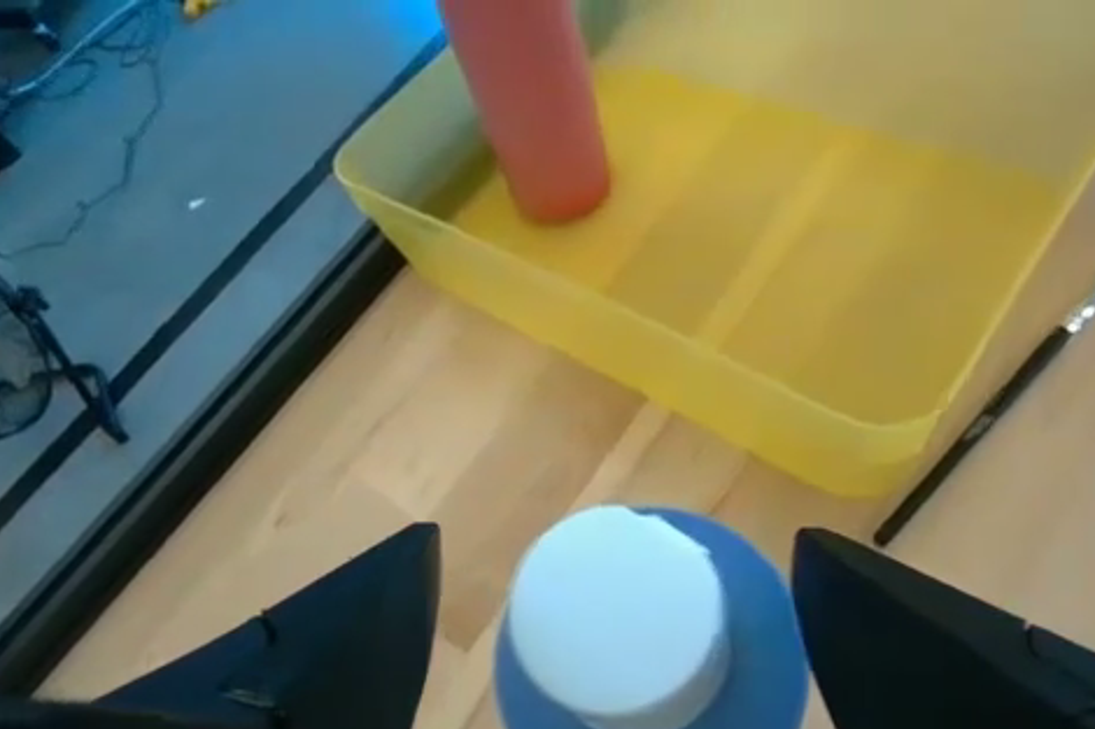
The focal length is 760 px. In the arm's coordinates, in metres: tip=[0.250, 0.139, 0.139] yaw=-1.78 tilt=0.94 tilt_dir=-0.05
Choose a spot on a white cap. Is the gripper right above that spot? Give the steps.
White cap: at (618, 637)
Going straight down, the gripper lands at: (615, 558)
Error right in the image ≈ 0.001 m
Error up in the image ≈ -0.015 m
Image right, in the arm's axes = (cos(yaw), sin(yaw)) = (cos(-1.78), sin(-1.78)) = (-0.208, -0.978)
Image up, in the arm's axes = (-sin(yaw), cos(yaw)) = (0.978, -0.208)
Move = error right × image right + error up × image up = 0.001 × (-0.208, -0.978) + (-0.015) × (0.978, -0.208) = (-0.015, 0.002) m
Goal = tip + move = (0.250, 0.139) + (-0.015, 0.002) = (0.235, 0.141) m
Distance to move = √((-0.015)² + 0.002²) = 0.015 m
Lined up (within 0.02 m)? 0.015 < 0.02, so yes
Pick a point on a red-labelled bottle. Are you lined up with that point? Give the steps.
Red-labelled bottle: at (562, 117)
Going straight down, the gripper lands at: (615, 558)
Error right in the image ≈ -0.023 m
Error up in the image ≈ 0.232 m
Image right, in the arm's axes = (cos(yaw), sin(yaw)) = (cos(-1.78), sin(-1.78)) = (-0.208, -0.978)
Image up, in the arm's axes = (-sin(yaw), cos(yaw)) = (0.978, -0.208)
Move = error right × image right + error up × image up = -0.023 × (-0.208, -0.978) + 0.232 × (0.978, -0.208) = (0.232, -0.026) m
Goal = tip + move = (0.250, 0.139) + (0.232, -0.026) = (0.482, 0.113) m
Distance to move = √(0.232² + (-0.026)²) = 0.233 m
Lined up (within 0.02 m)? 0.233 ≥ 0.02, so no
